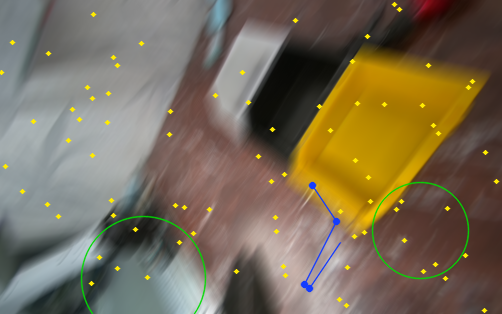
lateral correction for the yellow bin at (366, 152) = right
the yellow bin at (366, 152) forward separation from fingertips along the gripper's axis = 17.9cm
